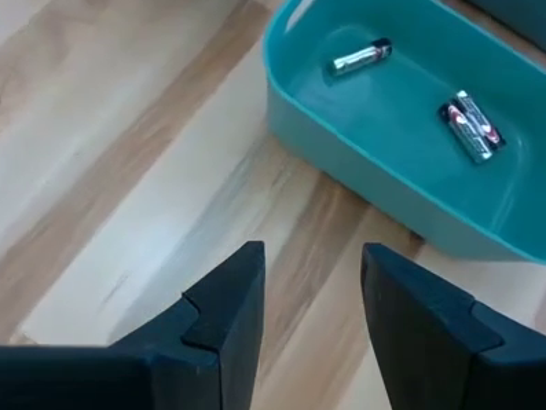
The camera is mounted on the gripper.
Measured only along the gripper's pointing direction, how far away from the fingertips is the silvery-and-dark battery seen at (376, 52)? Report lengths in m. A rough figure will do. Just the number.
0.23

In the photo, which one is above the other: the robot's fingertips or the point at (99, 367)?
the robot's fingertips

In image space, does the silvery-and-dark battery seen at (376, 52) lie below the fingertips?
no

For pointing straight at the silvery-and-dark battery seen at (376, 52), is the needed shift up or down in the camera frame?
up

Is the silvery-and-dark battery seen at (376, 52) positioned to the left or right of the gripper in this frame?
right

